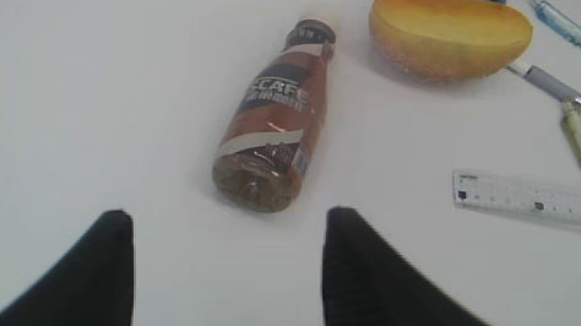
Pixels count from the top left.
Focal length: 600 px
The arm's lateral step to align the jaws with the coffee bottle @ (275,130) is three centimetres right.
Along the tool axis, the coffee bottle @ (275,130) sits beyond the tool tip by twenty-three centimetres.
